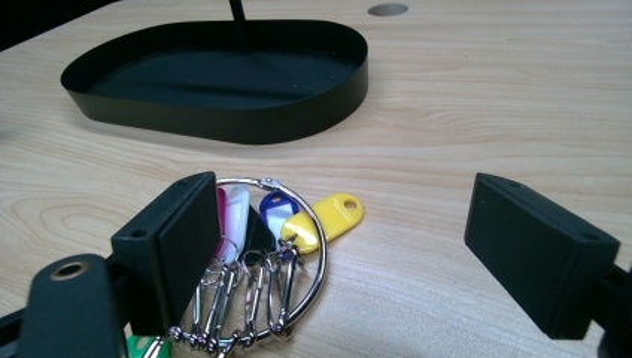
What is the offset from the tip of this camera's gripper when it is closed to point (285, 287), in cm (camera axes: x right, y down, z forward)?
(-2.2, 3.9, 2.5)

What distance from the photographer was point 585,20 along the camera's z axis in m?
0.310

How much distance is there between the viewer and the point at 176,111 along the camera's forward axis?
0.234 meters

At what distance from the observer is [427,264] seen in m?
0.149

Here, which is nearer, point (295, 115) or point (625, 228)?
point (625, 228)

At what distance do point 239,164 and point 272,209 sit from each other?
0.175ft

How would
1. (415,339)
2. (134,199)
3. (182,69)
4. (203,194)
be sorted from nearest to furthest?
(203,194) < (415,339) < (134,199) < (182,69)

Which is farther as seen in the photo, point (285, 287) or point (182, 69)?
point (182, 69)

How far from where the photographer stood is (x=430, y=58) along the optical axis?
294 mm

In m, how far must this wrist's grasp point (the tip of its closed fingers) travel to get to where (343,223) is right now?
0.058

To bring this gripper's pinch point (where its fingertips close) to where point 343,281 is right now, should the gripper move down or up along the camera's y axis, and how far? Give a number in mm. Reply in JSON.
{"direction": "down", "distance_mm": 40}

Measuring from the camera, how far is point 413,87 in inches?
10.29

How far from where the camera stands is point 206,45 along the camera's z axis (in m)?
0.369

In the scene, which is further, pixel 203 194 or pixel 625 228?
pixel 625 228

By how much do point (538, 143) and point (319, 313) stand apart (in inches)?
6.54

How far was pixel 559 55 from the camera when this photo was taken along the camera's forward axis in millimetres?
269

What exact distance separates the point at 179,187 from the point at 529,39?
34.0 centimetres

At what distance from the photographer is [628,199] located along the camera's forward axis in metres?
0.160

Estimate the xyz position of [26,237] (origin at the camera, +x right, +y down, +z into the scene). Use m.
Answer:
(-0.175, 0.036, 0.195)

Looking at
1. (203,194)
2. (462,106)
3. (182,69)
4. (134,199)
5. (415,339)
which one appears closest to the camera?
(203,194)

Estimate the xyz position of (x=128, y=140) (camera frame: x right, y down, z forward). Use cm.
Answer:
(-14.9, -3.0, 25.8)

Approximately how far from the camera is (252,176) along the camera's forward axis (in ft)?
0.683

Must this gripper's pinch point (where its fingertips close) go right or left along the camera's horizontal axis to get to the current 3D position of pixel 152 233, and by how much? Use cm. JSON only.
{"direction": "left", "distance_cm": 4.2}

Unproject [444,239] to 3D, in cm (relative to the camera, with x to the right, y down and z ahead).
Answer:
(6.3, 3.0, 15.7)

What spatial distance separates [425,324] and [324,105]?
0.146 meters

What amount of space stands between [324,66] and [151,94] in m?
0.171

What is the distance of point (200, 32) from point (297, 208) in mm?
283
